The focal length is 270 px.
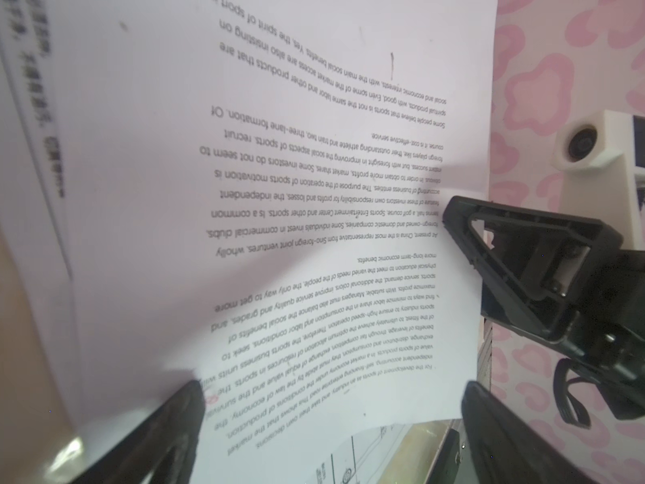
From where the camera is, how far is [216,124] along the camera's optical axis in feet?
0.285

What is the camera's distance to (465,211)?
157 millimetres

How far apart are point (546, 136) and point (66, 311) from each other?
49.9 cm

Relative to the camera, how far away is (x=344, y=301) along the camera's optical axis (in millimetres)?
143

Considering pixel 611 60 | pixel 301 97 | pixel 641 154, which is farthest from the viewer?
pixel 611 60

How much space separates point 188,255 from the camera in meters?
0.084

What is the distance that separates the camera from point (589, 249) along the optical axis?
126 millimetres

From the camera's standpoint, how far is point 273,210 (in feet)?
0.344

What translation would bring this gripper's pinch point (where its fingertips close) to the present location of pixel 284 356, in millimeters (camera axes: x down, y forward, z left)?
(-5, 23, 19)

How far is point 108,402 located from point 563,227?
195 millimetres

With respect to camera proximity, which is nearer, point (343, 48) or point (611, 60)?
point (343, 48)

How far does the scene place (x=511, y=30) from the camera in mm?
354

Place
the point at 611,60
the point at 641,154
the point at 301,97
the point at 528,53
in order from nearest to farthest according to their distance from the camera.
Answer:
the point at 301,97
the point at 641,154
the point at 611,60
the point at 528,53

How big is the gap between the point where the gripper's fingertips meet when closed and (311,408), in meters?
0.049

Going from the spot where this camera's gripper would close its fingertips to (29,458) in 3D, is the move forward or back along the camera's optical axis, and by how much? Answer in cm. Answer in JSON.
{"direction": "back", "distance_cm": 3.2}

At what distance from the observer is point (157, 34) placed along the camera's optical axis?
74mm

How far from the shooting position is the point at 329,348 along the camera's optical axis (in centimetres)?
13.9

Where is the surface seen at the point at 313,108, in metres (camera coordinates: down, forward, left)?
(-0.052, 0.113, 0.004)

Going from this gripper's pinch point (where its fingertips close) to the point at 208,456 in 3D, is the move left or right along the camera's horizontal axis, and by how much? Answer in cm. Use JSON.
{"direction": "left", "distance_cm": 4.2}

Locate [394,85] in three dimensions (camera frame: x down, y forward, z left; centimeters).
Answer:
(-7.8, 14.3, -3.9)

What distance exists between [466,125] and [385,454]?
228 millimetres

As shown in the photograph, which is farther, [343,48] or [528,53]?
[528,53]

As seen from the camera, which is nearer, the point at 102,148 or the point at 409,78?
the point at 102,148

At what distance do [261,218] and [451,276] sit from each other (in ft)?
0.466

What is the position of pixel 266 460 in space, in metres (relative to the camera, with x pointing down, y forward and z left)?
(0.085, 0.115, 0.023)

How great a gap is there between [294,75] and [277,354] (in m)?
0.104

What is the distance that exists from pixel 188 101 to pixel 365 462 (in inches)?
8.41
